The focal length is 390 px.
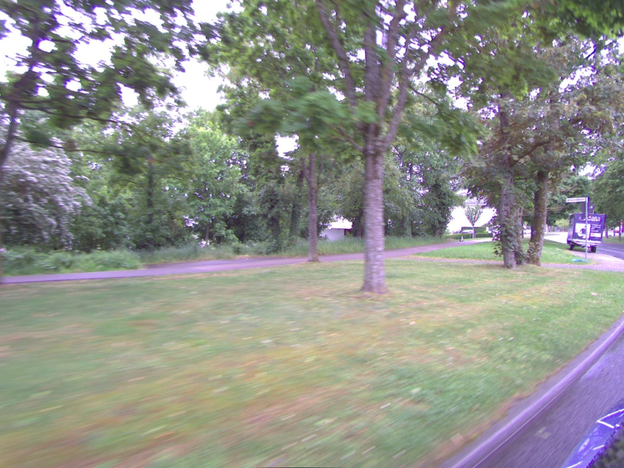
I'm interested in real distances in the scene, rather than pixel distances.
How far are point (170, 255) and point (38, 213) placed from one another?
7.09 metres

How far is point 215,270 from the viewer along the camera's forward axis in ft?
43.3

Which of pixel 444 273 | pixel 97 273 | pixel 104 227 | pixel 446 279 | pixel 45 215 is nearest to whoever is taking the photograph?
pixel 446 279

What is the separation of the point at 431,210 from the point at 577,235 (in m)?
12.3

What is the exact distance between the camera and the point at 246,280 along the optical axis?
9.03 m

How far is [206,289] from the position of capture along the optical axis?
7072mm

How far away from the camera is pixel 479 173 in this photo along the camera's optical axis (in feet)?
42.3

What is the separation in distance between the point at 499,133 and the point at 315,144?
8.72 meters

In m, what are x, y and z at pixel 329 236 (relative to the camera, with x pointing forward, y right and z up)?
(23.57, 1.04, -0.18)

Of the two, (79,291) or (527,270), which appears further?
(527,270)

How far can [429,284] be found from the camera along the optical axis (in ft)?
29.6

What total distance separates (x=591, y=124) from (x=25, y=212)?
20.2 meters

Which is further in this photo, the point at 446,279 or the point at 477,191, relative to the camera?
the point at 477,191

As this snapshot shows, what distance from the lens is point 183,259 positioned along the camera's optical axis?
67.0 ft

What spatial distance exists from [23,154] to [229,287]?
1252 cm

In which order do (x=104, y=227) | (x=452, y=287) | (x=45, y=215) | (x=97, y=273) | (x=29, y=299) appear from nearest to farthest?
(x=29, y=299), (x=452, y=287), (x=97, y=273), (x=45, y=215), (x=104, y=227)

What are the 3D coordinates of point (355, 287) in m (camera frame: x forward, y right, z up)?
(7.42, 0.83, -0.98)

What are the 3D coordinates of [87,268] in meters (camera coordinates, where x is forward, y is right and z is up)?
(13.60, -8.04, -1.19)

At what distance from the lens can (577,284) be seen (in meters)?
10.1

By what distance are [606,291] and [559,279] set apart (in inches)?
66.2

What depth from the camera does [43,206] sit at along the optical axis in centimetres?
1559

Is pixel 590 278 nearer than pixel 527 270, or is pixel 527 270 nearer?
pixel 590 278

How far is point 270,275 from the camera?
10.4 metres
